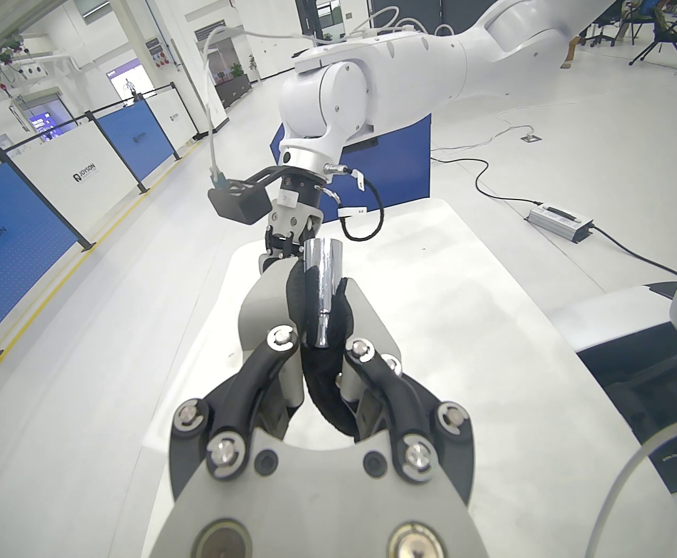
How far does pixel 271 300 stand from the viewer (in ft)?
0.335

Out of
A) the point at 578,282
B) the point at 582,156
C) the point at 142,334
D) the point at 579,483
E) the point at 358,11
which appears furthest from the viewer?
the point at 358,11

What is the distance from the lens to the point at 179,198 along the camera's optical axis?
10.019 feet

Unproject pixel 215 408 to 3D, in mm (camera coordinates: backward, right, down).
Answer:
(-72, -36, 38)

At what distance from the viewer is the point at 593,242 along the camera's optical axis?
1.241 metres

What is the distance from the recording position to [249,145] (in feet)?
13.378

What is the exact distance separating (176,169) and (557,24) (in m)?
5.198

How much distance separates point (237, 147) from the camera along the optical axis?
13.542 ft

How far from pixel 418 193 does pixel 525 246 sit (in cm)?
91.4

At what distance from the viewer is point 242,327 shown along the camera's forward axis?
9.9 cm

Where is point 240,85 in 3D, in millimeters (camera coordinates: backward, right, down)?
(-5892, -2353, -4647)

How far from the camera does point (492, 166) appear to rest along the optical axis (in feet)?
6.411

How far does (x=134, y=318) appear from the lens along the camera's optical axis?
1573 mm

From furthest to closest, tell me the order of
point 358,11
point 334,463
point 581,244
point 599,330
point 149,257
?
point 358,11 > point 149,257 > point 581,244 > point 599,330 > point 334,463

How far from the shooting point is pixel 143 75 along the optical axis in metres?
4.473

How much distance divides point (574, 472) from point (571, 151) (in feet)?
8.198

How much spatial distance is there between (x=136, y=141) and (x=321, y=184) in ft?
16.284

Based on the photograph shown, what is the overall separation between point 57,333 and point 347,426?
8.586 feet

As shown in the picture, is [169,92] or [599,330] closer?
[599,330]

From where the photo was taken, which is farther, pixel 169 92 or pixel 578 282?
pixel 169 92

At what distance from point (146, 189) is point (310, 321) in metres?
4.813

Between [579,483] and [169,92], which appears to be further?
[169,92]

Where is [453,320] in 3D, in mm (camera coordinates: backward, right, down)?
(-418, 184, 66)
